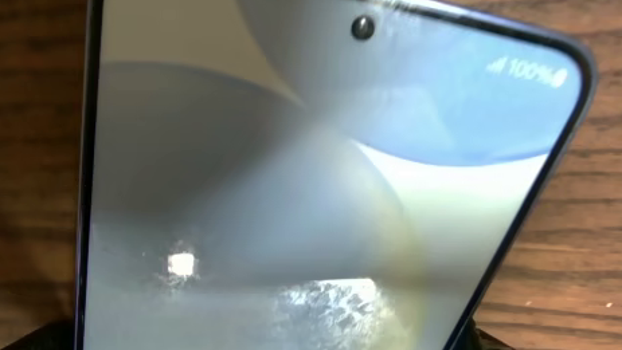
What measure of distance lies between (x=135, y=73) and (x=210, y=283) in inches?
1.54

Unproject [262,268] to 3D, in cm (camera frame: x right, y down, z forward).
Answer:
(-0.9, 1.7, 7.8)

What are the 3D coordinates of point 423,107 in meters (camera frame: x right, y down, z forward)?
(0.018, -0.010, 0.071)

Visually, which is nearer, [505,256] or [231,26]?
[231,26]

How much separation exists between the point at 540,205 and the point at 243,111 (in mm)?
62

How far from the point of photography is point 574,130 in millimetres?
82

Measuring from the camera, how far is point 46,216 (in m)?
0.077

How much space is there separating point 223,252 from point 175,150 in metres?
0.020

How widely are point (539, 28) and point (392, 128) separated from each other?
0.095 ft

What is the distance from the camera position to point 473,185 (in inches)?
3.05

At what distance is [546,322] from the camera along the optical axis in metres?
0.104

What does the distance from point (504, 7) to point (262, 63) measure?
0.040m

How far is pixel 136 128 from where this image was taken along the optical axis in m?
0.067

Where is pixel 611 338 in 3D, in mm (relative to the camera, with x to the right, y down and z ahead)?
(71, 39, 108)

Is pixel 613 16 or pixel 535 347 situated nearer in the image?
pixel 613 16

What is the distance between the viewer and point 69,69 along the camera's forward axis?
6.8 centimetres

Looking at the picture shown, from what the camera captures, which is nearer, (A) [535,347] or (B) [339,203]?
(B) [339,203]

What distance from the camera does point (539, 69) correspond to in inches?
2.84

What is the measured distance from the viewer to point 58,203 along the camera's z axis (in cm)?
7.7

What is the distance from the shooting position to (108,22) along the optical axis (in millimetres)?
62

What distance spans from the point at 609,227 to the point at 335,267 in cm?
5.8
